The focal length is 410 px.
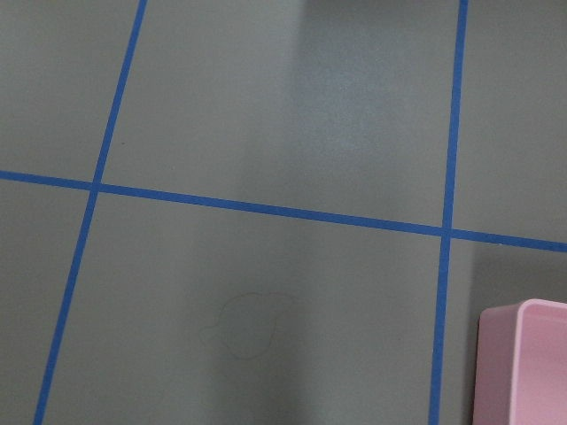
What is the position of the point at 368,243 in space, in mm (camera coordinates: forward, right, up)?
(443, 90, -35)

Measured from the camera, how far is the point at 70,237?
1.535 ft

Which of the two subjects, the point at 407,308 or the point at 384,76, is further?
the point at 384,76

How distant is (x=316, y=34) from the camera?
498 mm

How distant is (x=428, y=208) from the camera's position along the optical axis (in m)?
0.446

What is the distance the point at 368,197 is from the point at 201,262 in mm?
199

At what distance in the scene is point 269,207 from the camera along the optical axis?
18.07 inches

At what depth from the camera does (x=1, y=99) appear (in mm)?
510

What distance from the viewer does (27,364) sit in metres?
0.443

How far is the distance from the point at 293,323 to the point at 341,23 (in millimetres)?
359

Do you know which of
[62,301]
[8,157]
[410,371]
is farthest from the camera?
[8,157]

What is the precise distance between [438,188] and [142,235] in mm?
334

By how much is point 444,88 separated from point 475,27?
0.087 m

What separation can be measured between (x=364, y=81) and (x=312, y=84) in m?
0.061

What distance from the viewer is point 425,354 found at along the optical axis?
41.7 cm

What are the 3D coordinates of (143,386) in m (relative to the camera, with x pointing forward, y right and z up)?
(0.430, -0.148, -0.184)

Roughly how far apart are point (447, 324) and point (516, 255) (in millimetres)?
103

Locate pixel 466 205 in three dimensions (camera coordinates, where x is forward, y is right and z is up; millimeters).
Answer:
(444, 197, 6)

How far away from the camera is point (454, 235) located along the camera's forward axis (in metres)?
0.439

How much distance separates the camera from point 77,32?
20.54 inches

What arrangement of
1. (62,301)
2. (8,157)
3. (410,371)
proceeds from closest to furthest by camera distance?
1. (410,371)
2. (62,301)
3. (8,157)

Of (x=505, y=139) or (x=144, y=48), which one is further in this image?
(x=144, y=48)

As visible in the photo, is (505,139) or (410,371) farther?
(505,139)
